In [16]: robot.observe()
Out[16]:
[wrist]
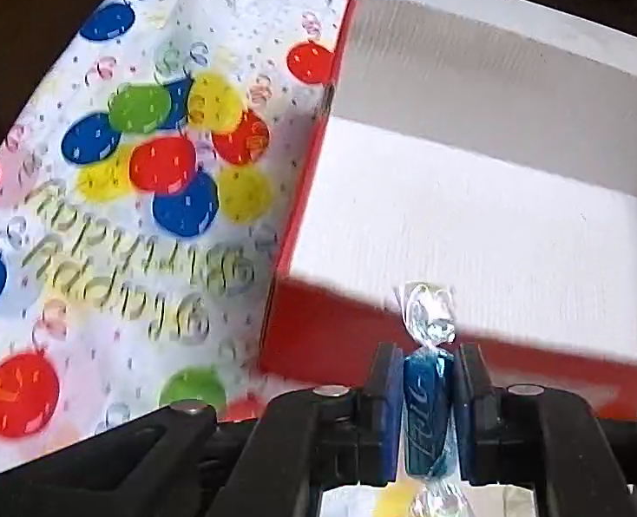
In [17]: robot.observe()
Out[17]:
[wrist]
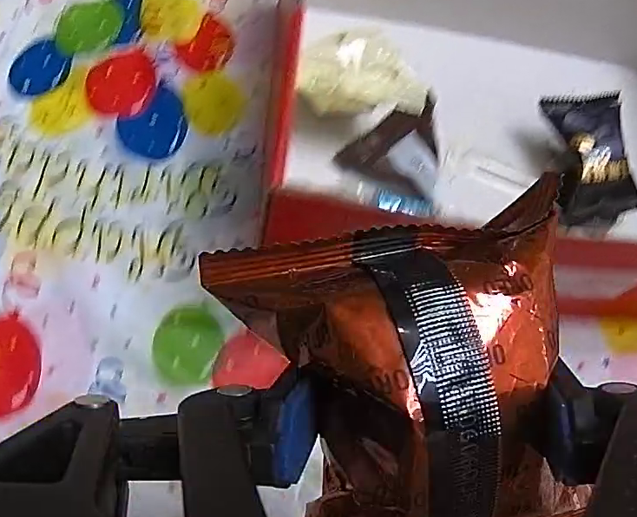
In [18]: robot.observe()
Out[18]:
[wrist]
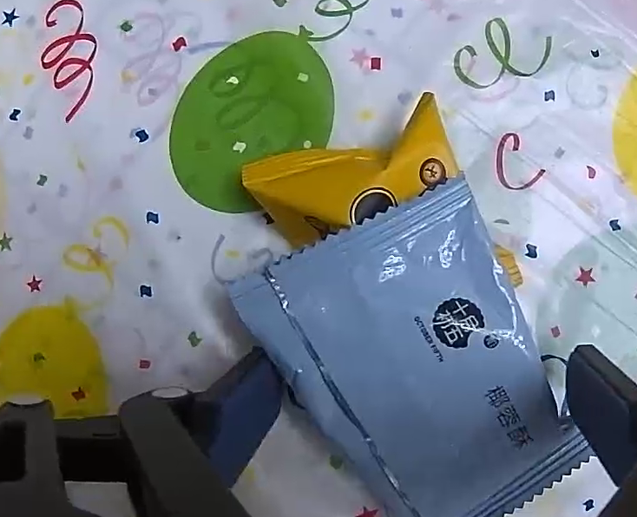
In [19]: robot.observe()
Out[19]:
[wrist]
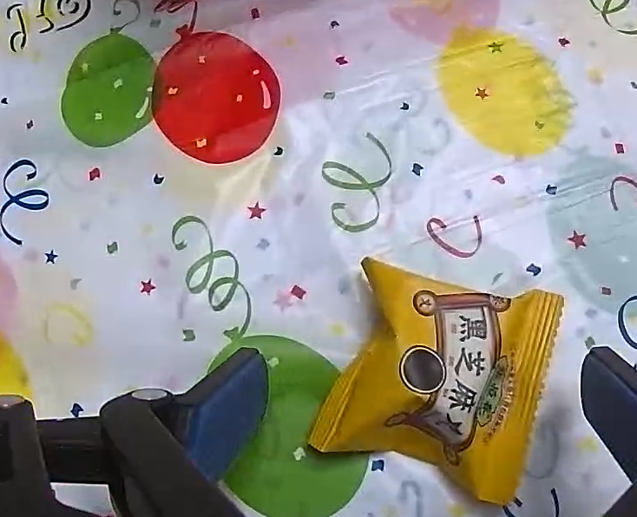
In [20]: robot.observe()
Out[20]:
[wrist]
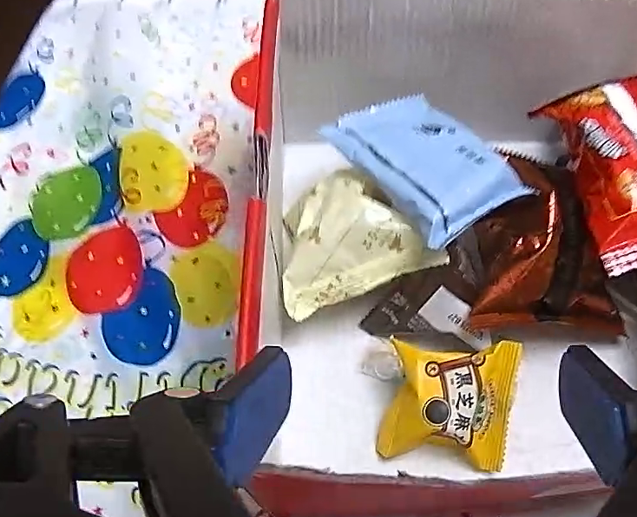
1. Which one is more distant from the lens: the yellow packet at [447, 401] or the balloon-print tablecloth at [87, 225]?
the balloon-print tablecloth
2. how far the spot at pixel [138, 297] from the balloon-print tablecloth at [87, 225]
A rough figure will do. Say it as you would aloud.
fifty-six millimetres
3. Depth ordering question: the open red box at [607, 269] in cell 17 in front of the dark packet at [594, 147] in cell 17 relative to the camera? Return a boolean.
true
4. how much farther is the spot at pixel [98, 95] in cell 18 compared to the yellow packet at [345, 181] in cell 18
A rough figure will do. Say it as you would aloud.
twenty-four millimetres
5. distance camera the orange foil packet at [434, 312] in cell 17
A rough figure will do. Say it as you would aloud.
one hundred nineteen millimetres
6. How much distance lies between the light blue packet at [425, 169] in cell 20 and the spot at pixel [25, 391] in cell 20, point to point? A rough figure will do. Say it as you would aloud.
two hundred eighteen millimetres
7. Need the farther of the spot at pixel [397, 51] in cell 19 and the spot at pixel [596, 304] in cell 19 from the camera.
the spot at pixel [397, 51] in cell 19
